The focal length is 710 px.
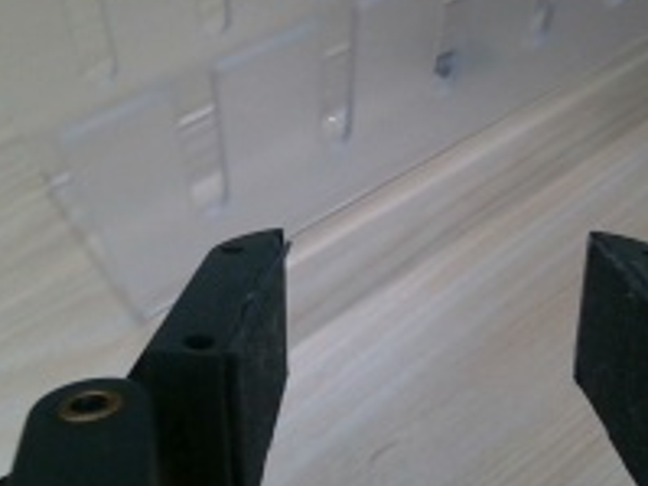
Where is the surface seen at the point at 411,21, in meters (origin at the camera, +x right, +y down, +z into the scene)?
(0.023, -0.057, 0.184)

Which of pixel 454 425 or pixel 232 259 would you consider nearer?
pixel 232 259

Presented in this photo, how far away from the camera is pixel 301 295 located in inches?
7.93

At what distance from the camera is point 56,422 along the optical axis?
0.239 ft

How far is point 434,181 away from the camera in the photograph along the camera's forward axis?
0.226 metres

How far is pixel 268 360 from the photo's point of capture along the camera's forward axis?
9.7 centimetres

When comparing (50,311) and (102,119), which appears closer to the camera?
(102,119)

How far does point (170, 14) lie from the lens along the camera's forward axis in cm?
21.9

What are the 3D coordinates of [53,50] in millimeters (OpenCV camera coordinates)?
(-74, -53, 206)

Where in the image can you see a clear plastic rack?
(353, 79)

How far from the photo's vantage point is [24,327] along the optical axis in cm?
19.9

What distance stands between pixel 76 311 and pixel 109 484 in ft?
0.481

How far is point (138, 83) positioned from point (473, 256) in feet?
0.378

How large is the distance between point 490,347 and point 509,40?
9.4 cm

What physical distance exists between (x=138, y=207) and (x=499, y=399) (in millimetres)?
101

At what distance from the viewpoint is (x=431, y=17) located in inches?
7.39

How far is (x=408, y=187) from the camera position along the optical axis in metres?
0.225

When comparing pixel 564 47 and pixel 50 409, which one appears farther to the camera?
pixel 564 47
